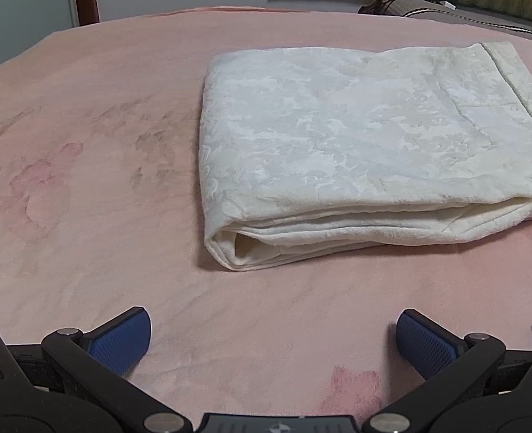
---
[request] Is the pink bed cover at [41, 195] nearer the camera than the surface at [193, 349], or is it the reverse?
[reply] the surface at [193, 349]
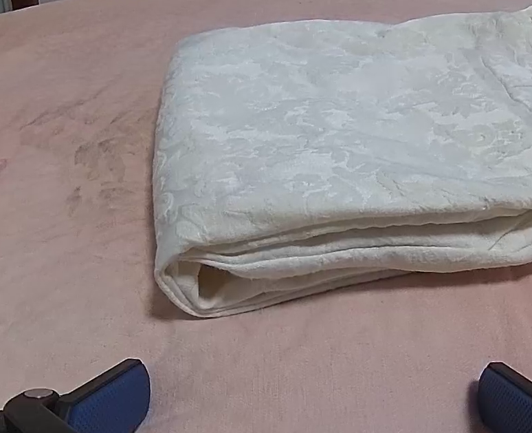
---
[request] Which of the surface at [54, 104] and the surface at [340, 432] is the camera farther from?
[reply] the surface at [54, 104]
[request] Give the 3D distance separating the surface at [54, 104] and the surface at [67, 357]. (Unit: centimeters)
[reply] roughly 23.0 centimetres
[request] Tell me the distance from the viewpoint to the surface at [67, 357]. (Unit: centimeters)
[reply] roughly 16.9 centimetres
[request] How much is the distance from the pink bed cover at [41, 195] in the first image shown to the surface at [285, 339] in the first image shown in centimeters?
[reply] roughly 19.5 centimetres
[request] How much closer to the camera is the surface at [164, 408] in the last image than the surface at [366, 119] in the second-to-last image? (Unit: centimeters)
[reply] 10.9 centimetres
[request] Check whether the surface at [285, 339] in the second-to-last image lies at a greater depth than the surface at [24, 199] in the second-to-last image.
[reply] no
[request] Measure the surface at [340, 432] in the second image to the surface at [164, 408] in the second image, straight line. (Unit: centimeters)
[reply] roughly 5.5 centimetres
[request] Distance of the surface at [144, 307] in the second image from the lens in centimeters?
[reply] roughly 18.8 centimetres
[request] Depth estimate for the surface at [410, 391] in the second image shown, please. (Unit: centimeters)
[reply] roughly 15.1 centimetres
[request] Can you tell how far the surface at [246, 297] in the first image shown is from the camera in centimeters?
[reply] roughly 17.8 centimetres
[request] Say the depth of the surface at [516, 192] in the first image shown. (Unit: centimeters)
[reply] roughly 18.9 centimetres
